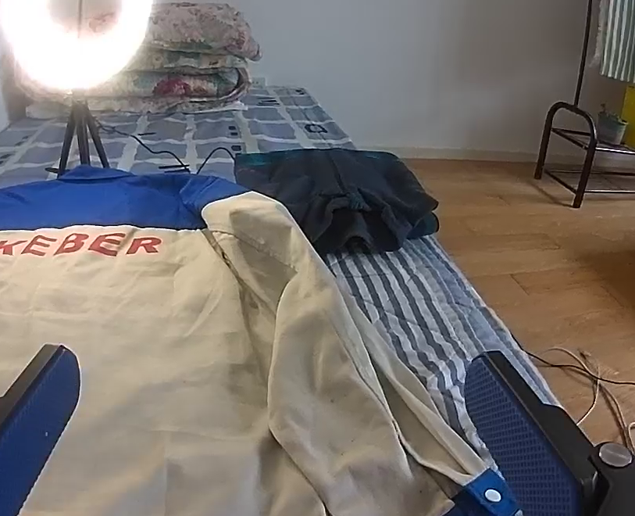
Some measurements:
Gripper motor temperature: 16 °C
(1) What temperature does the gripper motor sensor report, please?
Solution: 16 °C
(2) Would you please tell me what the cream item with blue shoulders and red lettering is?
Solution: A jacket
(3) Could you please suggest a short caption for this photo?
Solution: Clothes laid out on a bed
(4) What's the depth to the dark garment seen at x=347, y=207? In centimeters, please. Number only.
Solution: 73.0
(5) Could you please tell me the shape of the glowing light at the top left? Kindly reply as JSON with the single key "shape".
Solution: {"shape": "ring"}
